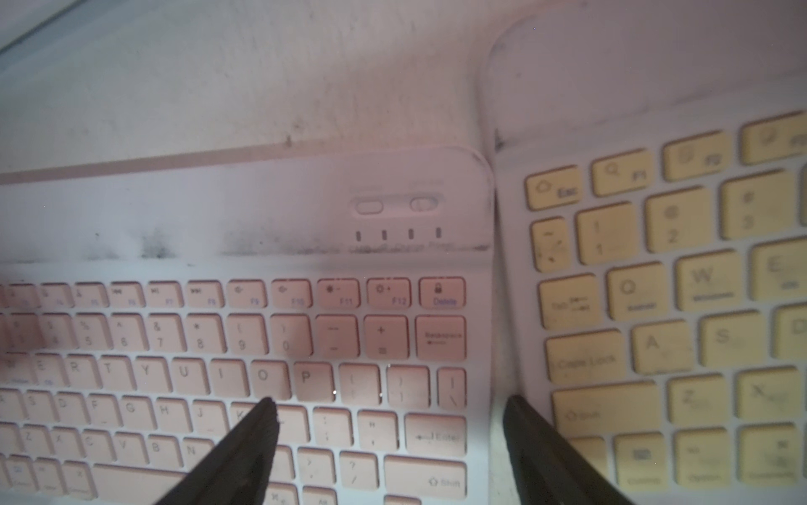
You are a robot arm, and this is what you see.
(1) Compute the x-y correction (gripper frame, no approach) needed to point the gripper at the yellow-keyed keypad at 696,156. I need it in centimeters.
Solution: 8.1 centimeters to the right and 7.5 centimeters up
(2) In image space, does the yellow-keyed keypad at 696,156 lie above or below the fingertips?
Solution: above
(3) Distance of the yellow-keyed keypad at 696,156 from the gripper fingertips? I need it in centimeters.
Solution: about 11.2 centimeters
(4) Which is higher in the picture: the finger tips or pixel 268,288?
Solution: pixel 268,288
